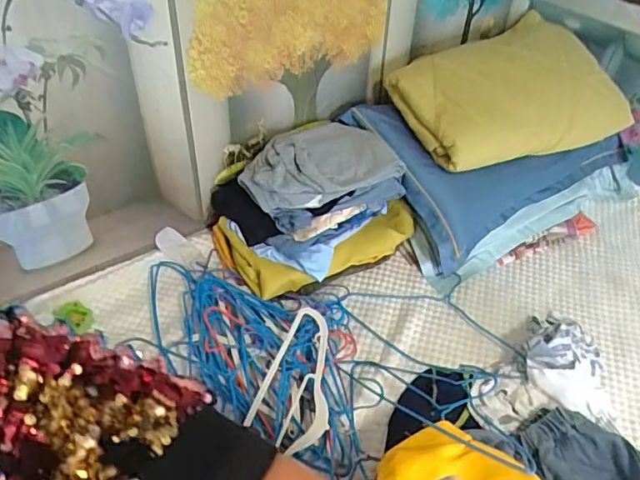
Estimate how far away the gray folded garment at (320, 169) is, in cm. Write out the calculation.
Edges: (245, 189), (382, 140)
Actual size ≈ 32.4 cm
Size in pixels = √((382 − 245)² + (189 − 140)²) = 145 px
Focal length ≈ 510 px
Depth = focal length × actual size / size in pixels = 510 × 32.4 / 145 = 114.0 cm
